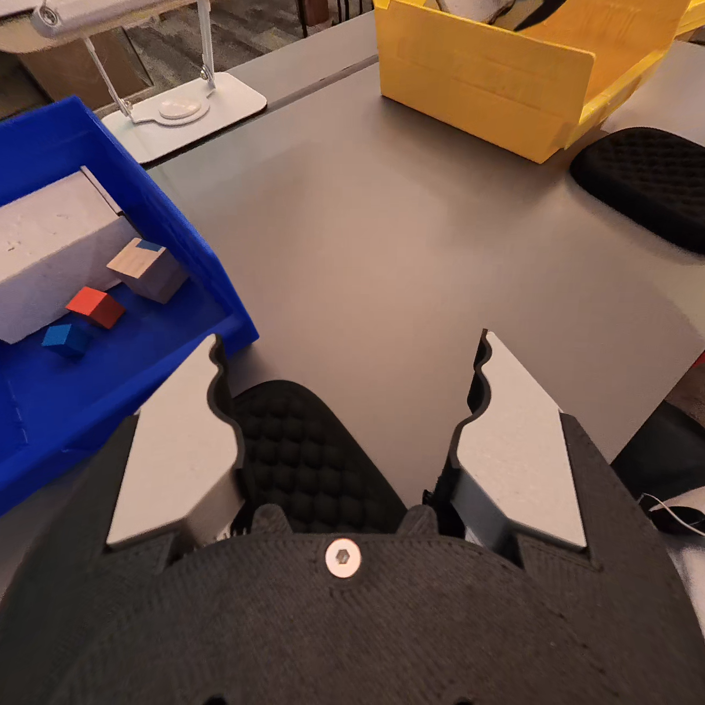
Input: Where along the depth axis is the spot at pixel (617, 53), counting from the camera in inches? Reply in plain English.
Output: Roughly 14.6in.
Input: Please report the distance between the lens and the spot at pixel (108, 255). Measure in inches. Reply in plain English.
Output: It's about 11.0in away.
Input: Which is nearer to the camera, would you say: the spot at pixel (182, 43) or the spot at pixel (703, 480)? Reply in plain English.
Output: The spot at pixel (703, 480), I think.
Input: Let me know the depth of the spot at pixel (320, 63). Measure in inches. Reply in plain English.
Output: Depth: 19.9in.
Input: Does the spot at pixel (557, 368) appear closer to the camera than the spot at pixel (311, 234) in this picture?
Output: yes
